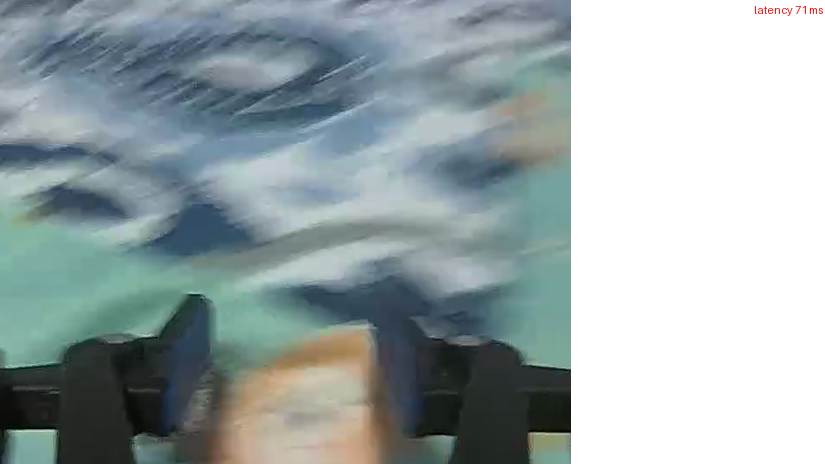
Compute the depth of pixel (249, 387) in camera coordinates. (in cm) 17.4 cm
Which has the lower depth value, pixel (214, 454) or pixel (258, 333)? Pixel (214, 454)
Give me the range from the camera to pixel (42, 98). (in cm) 32.2 cm
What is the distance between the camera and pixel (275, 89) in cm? 34.0 cm
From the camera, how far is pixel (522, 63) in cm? 38.7 cm
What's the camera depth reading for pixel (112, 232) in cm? 23.9 cm
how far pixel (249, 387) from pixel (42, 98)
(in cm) 22.0 cm
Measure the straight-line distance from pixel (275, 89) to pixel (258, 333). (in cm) 18.0 cm
